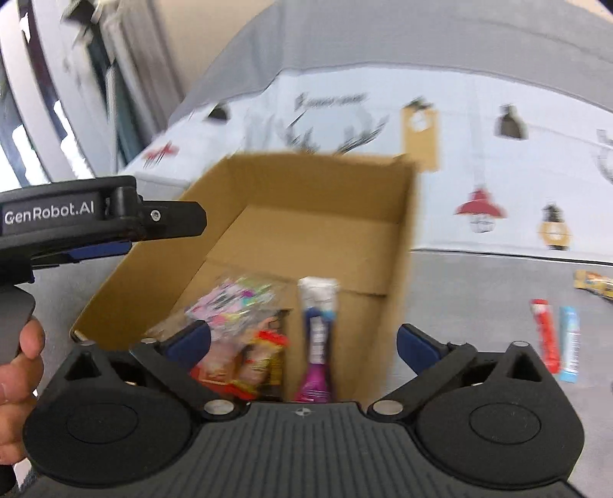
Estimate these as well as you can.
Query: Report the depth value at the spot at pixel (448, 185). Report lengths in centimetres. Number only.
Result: 39.2
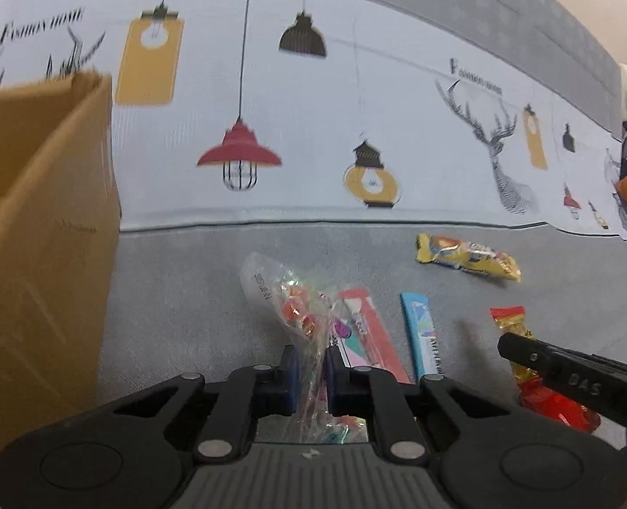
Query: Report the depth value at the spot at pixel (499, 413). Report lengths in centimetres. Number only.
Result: 6.9
